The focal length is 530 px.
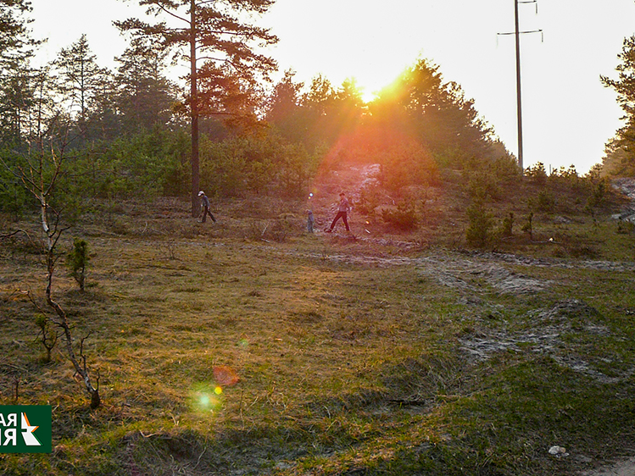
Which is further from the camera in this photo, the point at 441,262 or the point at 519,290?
the point at 441,262

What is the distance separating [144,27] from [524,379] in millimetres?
19266

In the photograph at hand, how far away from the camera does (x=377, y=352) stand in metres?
6.86

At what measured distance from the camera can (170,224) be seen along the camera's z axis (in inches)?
778

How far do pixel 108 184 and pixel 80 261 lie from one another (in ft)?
43.8

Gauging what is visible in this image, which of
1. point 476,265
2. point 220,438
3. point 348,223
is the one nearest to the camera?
point 220,438

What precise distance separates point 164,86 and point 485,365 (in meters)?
48.4

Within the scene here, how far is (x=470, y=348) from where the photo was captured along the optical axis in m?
7.50

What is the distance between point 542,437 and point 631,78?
114 ft

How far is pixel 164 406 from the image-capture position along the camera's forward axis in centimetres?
487

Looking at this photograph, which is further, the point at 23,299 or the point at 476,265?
the point at 476,265

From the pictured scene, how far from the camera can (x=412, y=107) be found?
162 ft

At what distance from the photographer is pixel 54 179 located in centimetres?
426

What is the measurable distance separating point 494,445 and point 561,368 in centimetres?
243

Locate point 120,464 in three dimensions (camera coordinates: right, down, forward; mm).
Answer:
(-1495, 1722, 3936)

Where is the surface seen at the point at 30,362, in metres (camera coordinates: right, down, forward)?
(-3.10, 1.34, 5.55)

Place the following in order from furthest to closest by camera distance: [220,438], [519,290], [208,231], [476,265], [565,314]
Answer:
[208,231] > [476,265] > [519,290] > [565,314] > [220,438]

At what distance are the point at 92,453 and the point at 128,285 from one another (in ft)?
19.8

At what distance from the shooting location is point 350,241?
18.5 meters

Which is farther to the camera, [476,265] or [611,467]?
[476,265]

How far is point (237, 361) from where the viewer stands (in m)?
6.12

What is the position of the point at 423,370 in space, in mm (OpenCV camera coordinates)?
(1277, 1606, 6465)

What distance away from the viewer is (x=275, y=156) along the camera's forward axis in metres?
31.3
